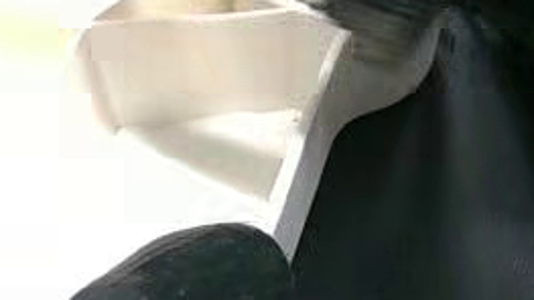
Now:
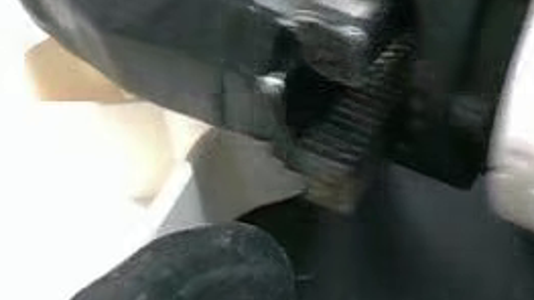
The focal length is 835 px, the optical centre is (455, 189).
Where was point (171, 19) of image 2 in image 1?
moved
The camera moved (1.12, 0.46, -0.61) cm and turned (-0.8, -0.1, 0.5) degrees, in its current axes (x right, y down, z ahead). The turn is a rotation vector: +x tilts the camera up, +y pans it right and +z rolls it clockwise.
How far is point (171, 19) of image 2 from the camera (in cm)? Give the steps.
Same point in image 1: it moved, so can't triangulate
Depth by eye ≈ 12.6 cm
